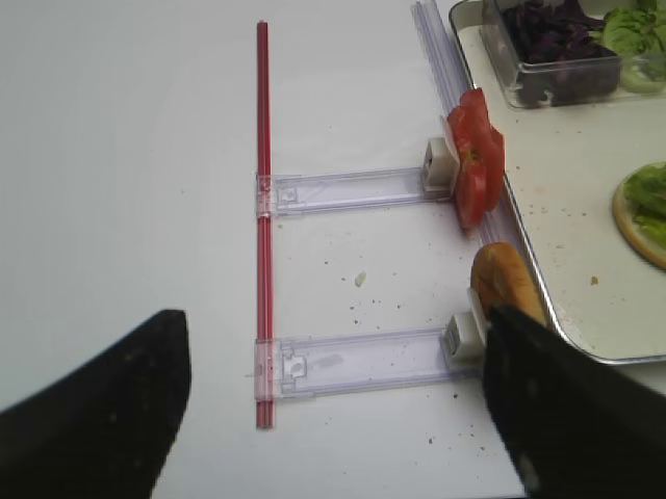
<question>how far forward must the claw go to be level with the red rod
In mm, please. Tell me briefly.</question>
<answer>Roughly 247 mm.</answer>
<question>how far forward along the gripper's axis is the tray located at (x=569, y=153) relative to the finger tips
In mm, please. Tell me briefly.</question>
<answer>Roughly 300 mm.</answer>
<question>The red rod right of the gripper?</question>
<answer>no</answer>
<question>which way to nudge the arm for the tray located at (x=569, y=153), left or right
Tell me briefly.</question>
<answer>My answer: right.</answer>
